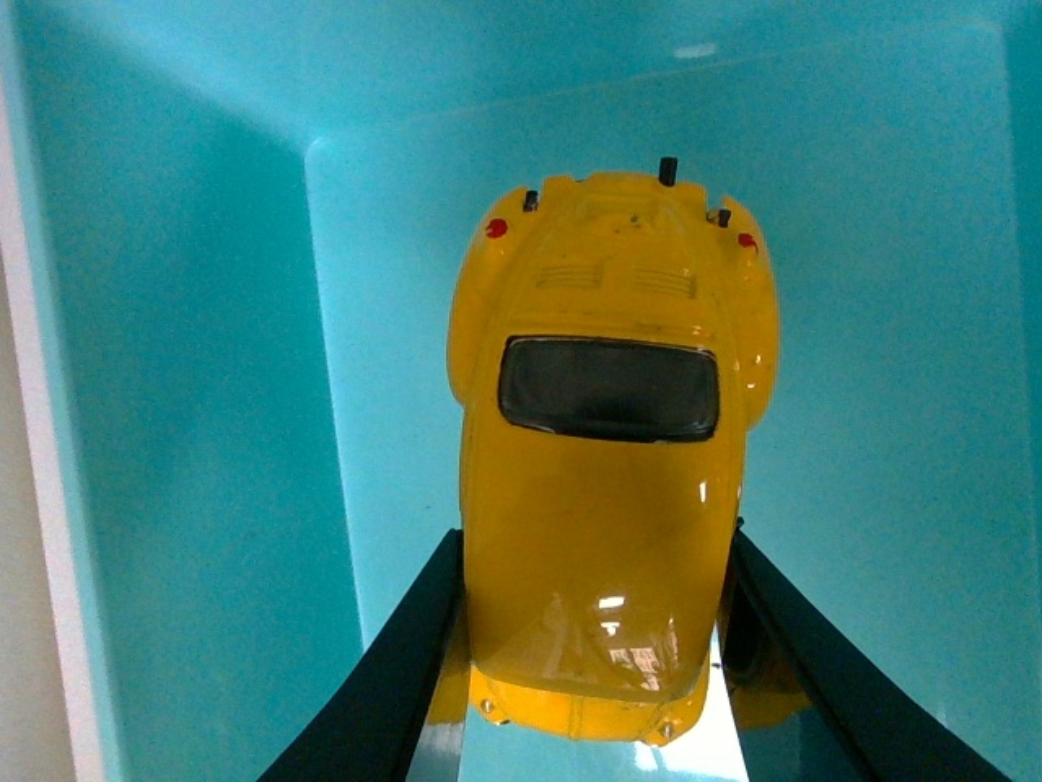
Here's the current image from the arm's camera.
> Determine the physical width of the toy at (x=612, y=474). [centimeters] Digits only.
3.6
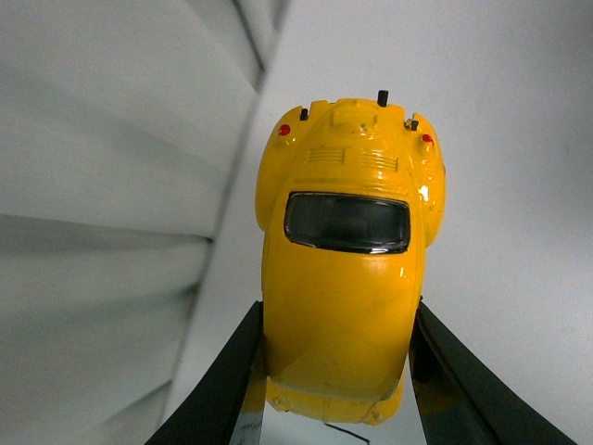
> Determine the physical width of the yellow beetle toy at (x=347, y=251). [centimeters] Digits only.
3.6
